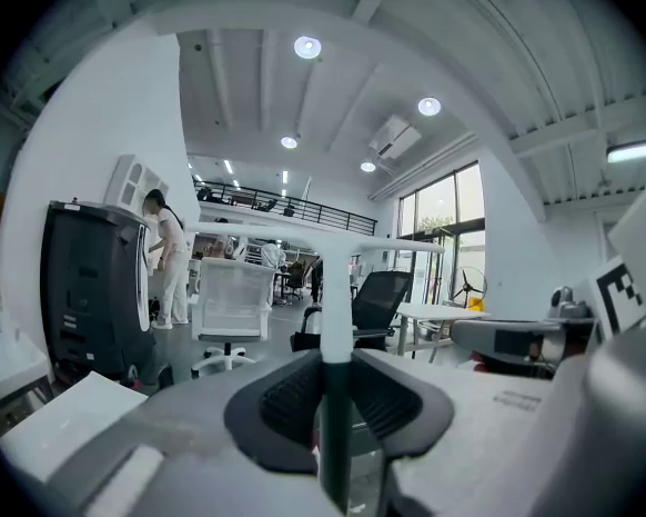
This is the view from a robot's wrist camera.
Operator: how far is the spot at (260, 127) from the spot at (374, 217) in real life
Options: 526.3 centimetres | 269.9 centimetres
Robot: 526.3 centimetres
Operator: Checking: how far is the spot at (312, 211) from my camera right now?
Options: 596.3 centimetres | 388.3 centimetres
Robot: 596.3 centimetres
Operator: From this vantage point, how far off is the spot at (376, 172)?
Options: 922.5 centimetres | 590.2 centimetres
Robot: 590.2 centimetres
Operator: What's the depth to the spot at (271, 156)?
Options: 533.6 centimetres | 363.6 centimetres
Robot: 533.6 centimetres
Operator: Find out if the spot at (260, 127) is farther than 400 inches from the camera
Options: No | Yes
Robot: No
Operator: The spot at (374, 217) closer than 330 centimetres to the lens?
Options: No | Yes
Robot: No
